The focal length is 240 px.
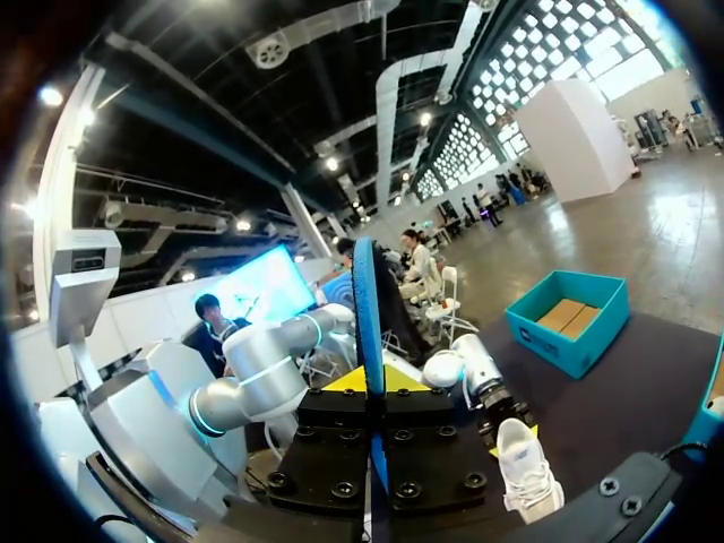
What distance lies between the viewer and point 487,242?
5.47m

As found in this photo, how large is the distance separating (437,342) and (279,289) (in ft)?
6.21

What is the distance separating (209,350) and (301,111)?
4615 millimetres

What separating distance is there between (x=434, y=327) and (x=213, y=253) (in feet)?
18.55

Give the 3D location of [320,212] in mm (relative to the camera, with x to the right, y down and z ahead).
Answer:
(-1787, -2064, 7105)

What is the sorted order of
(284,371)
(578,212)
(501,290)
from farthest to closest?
(578,212), (501,290), (284,371)

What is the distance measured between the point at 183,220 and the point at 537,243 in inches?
280.94

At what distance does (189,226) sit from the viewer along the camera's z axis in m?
4.12

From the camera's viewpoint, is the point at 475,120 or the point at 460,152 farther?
the point at 460,152

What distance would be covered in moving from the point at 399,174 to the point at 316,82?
448.0 cm

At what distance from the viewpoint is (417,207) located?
7179 mm

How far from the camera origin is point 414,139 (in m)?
6.96

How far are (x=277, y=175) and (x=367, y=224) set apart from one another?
3.12 meters

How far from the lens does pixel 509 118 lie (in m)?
4.95

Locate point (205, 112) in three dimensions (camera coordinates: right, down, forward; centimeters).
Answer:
(-289.3, -277.7, 244.7)

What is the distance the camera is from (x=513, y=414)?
420mm

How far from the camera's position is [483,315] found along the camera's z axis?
2704 millimetres

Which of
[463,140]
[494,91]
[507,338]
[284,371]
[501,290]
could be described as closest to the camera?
[284,371]

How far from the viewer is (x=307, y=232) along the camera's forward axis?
227.43 inches

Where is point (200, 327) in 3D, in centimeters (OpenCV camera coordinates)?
(-207.3, 57.7, 218.5)

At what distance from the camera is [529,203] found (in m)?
6.08

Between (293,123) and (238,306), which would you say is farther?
(293,123)

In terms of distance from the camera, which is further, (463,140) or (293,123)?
(463,140)
